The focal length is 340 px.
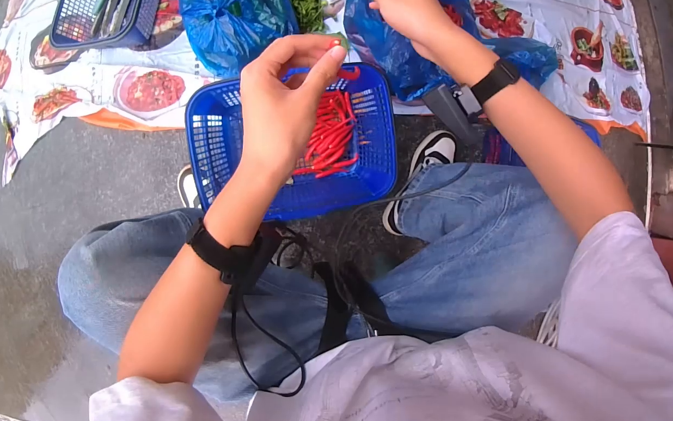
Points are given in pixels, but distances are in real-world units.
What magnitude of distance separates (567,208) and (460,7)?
1.646ft

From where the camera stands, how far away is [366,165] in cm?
67.0

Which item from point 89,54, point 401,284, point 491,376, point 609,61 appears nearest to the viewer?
point 491,376

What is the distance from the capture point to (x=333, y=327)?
44.1cm

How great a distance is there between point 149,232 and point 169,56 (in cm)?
53.8

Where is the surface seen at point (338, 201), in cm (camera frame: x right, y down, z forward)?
(0.3, -1.5, 57.4)

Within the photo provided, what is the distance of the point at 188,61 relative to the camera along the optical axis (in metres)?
0.662

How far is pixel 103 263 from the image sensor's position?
270 millimetres

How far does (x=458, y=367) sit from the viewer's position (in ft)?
0.943

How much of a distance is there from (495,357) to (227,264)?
0.832 feet

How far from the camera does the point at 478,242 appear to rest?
44.6cm

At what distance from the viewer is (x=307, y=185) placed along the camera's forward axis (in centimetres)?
67.1

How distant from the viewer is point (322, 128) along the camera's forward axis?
2.162 feet

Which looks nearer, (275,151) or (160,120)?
(275,151)

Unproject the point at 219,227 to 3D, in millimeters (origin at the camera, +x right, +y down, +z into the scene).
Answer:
(-98, 14, 269)

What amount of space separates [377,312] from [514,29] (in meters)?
0.868

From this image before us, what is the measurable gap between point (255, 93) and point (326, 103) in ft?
1.340

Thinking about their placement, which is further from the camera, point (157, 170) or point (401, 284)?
point (157, 170)

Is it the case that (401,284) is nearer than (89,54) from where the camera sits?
Yes

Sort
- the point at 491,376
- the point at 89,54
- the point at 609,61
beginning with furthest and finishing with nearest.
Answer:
the point at 609,61 → the point at 89,54 → the point at 491,376

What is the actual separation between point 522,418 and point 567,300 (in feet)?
0.371

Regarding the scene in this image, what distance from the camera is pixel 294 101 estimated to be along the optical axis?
0.270 m

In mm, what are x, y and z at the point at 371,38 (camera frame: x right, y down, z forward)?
(62, -323, 569)
